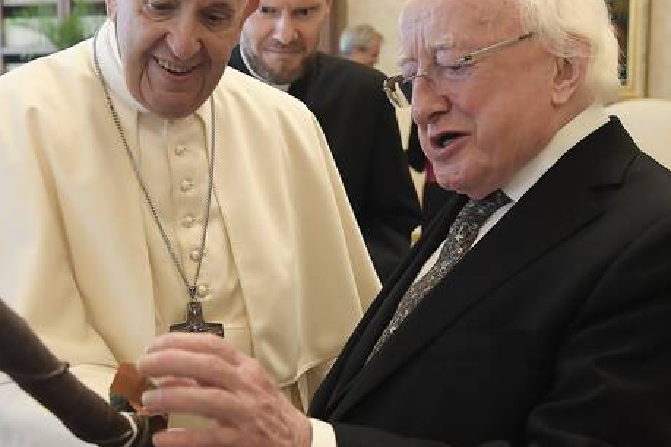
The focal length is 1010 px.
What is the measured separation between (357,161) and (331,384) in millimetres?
1189

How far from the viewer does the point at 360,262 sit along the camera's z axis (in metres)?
2.15

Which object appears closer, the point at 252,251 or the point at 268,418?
the point at 268,418

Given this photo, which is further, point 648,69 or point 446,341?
point 648,69

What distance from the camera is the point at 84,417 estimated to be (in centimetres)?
91

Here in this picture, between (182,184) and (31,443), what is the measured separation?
54 cm

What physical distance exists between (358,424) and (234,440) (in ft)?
1.23

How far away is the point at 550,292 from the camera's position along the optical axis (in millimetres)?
1290

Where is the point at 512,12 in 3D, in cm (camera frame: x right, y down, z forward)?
(24, -29, 137)

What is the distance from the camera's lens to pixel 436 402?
1320mm

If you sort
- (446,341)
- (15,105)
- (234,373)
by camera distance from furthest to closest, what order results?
1. (15,105)
2. (446,341)
3. (234,373)

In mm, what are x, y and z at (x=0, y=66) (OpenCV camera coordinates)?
(-3572, -1676, 10826)

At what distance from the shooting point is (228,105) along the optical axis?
2.01m

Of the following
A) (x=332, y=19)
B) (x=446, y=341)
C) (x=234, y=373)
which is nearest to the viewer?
(x=234, y=373)

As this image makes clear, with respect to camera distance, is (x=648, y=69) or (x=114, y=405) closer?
(x=114, y=405)

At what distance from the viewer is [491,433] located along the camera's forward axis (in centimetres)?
129

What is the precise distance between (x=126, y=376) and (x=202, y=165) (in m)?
0.88

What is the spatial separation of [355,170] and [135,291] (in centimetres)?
112

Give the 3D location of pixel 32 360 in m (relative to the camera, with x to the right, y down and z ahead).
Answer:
(-0.24, 0.11, 0.81)

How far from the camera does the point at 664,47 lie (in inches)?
403

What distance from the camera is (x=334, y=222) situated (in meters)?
2.05

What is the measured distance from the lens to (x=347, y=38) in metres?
6.91

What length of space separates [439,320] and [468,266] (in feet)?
0.29
